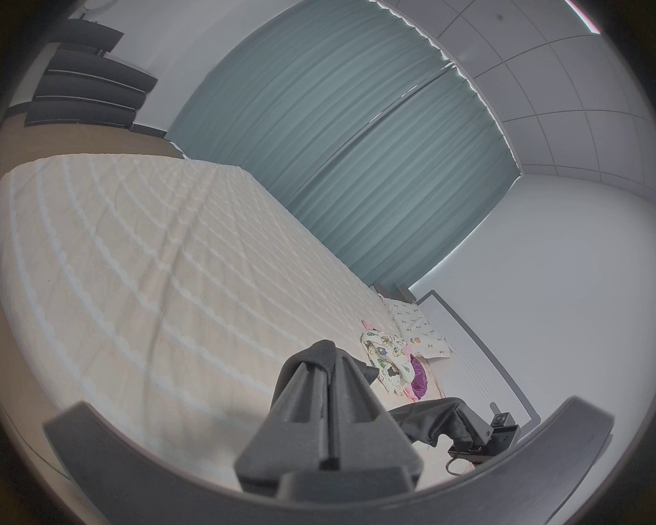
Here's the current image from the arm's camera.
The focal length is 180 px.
depth from camera for point (221, 349)
A. 99.4cm B. 50.9cm C. 26.1cm
C.
depth of point (475, 155)
A. 541.0cm B. 346.2cm C. 141.7cm D. 221.5cm
C.
Does point (263, 332) sit beyond the 50cm mark from the camera?
A. Yes B. No
B.
Need depth of point (267, 229) from the camera.
A. 77.4cm B. 45.6cm C. 26.8cm D. 15.8cm
A.
